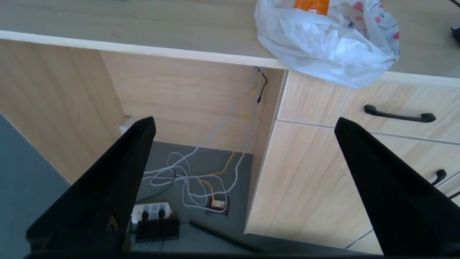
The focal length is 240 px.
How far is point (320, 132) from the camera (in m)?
0.520
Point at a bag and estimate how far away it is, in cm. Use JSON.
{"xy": [327, 36], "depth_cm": 32.0}
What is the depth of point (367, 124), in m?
0.486
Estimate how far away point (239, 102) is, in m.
1.080
